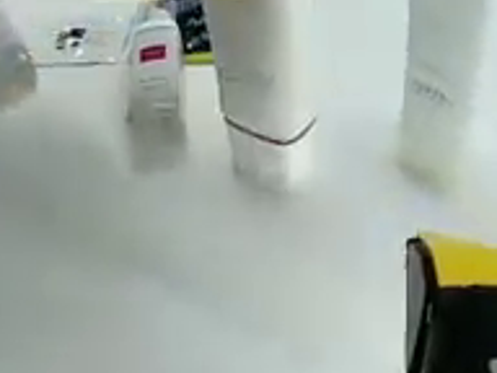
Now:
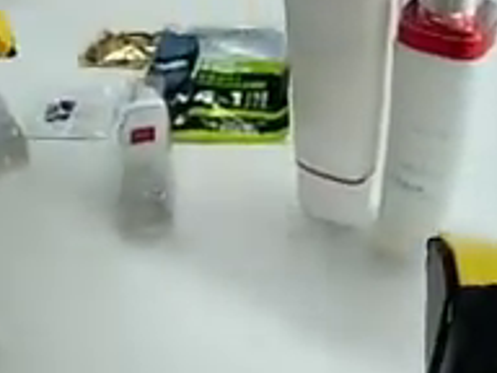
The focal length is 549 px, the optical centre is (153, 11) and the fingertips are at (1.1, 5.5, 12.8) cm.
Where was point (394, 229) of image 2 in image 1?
[414, 140]
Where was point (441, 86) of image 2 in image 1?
out of view
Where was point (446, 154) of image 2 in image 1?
[467, 57]
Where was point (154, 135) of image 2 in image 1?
[164, 54]
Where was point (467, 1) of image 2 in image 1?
out of view
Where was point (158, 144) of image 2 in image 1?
[169, 63]
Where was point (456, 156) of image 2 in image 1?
[476, 65]
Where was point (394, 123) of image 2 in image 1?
[414, 21]
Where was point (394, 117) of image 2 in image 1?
[414, 15]
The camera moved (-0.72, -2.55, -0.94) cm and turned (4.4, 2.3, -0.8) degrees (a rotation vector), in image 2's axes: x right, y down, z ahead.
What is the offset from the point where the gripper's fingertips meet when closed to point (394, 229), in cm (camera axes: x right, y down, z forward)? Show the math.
Match in image 1: (414, 140)
Lens distortion: too large to triangulate
Depth by eye ≈ 23.1 cm
Right of the camera ≈ 11.6 cm
Down from the camera ≈ 10.5 cm
From the fingertips = (right, down, depth) - fingertips = (11.6, 10.5, 23.1) - (1.1, 5.5, 12.8) = (10.5, 5.0, 10.3) cm
Between the fingers? no
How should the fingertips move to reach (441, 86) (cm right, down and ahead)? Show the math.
Match in image 1: out of view, so can't triangulate
Depth by eye ≈ 18.7 cm
Right of the camera ≈ 11.0 cm
Down from the camera ≈ 2.9 cm
From the fingertips = (right, down, depth) - fingertips = (11.0, 2.9, 18.7) - (1.1, 5.5, 12.8) = (9.9, -2.6, 5.9) cm
Between the fingers? no
